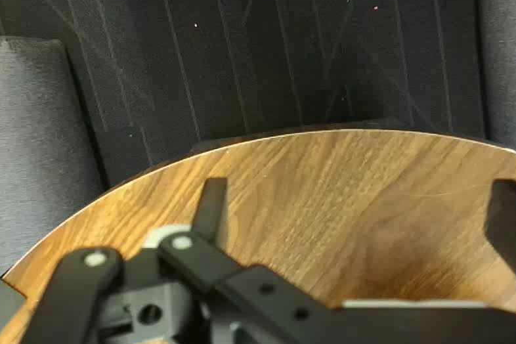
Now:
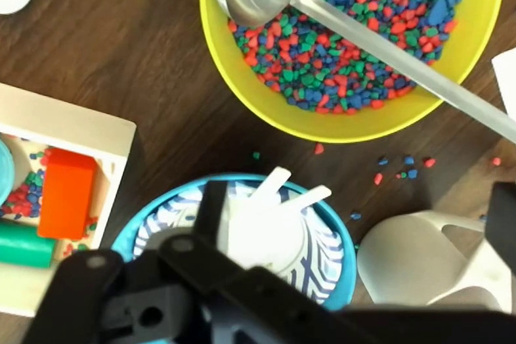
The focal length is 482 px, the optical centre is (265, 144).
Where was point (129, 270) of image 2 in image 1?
on the gripper
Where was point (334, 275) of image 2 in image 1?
out of view
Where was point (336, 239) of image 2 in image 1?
out of view
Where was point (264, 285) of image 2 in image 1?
on the gripper
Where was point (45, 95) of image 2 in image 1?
out of view
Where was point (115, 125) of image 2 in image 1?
out of view
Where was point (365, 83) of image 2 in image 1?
out of view
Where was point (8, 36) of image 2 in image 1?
out of view
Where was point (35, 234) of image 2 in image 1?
out of view
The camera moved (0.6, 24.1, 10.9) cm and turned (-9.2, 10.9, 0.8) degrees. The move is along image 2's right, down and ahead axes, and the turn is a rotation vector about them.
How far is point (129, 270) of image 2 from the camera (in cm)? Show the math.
Match in image 1: it moves with the camera, so can't triangulate
Estimated depth ≈ 11.2 cm
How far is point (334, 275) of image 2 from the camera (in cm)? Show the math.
Match in image 1: out of view, so can't triangulate
Estimated depth ≈ 34.7 cm
